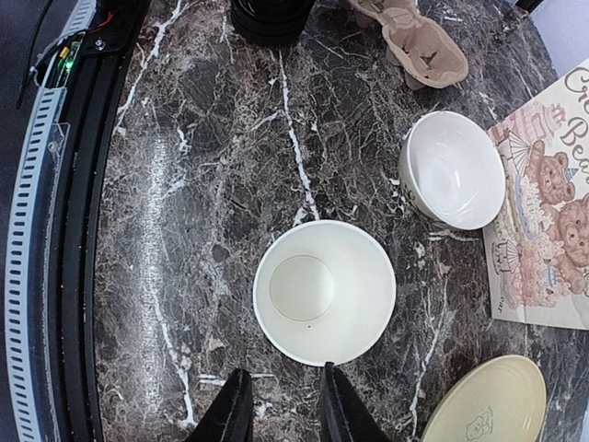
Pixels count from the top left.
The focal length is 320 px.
> camera to the white bowl @ <454, 170> distance pls
Reply in plain English.
The white bowl @ <454, 170> sits 31 centimetres from the camera.
> Is it the case that the surface at <75, 336> lies farther from the camera than the surface at <282, 343>? Return a boolean.
true
> Estimate the distance from the camera to the surface at <205, 177>. Reply in plain English.
The distance between the lens and the surface at <205, 177> is 30 centimetres.
